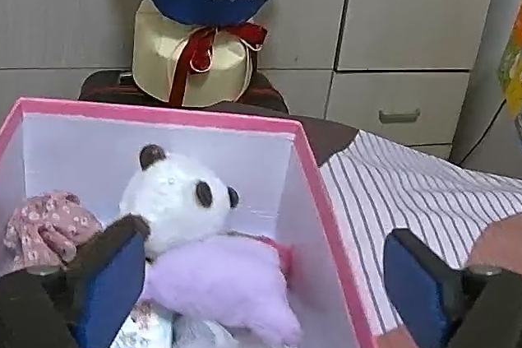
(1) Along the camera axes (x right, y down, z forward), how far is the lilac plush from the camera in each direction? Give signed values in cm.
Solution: (-1.5, 9.9, 32.1)
